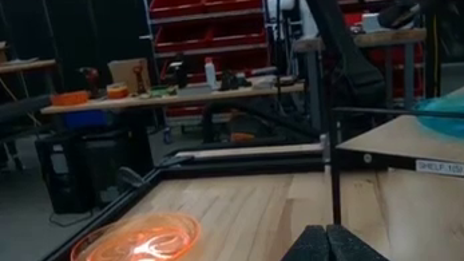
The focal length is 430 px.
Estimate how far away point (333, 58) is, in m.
0.72
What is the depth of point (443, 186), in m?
0.65
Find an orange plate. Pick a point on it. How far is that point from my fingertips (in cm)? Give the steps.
Where the fingertips would meet: at (332, 249), depth ≈ 11.0 cm
Orange plate: at (142, 242), depth ≈ 55.8 cm
Ahead = object depth − fingertip depth = 55.8 − 11.0 = 44.8 cm
Right of the fingertips ≈ -20.4 cm
Down from the fingertips ≈ 7.0 cm
Total distance = √(ahead² + right² + down²) = √(44.8² + (-20.4)² + 7.0²) = 49.7 cm
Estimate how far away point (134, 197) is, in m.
0.71
